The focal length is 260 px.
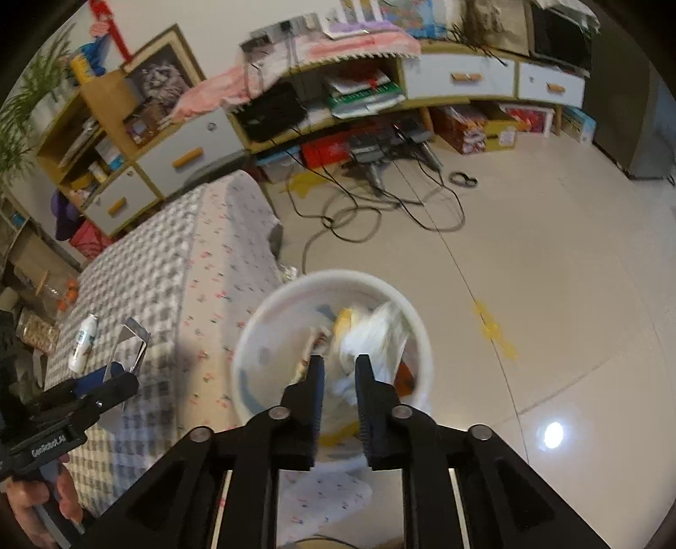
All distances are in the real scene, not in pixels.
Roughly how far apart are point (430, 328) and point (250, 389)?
1.273 ft

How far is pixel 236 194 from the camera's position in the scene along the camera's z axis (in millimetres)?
435

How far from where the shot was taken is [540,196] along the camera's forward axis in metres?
0.60

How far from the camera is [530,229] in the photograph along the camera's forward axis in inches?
21.80

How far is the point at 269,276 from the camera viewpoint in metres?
0.43

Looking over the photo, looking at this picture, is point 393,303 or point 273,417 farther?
point 393,303

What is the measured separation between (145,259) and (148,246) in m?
0.03

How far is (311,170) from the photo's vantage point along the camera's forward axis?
86.4cm

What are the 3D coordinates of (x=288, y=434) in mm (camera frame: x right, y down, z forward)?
(-15, 40, 68)

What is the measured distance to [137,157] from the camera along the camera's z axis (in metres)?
0.58

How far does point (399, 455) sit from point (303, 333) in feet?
0.86

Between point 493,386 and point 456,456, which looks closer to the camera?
point 456,456

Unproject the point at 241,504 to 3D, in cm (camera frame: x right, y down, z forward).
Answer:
(-2.1, 4.4, 3.9)

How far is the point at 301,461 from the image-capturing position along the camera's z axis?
6.0cm

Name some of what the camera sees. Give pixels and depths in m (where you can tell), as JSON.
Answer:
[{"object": "blurred white wad", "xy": [376, 338]}, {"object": "small white bottle", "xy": [83, 338]}, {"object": "bin", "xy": [334, 278], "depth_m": 0.251}]

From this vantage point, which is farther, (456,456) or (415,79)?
(415,79)

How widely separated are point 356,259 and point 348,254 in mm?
28

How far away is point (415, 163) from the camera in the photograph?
77.9 cm
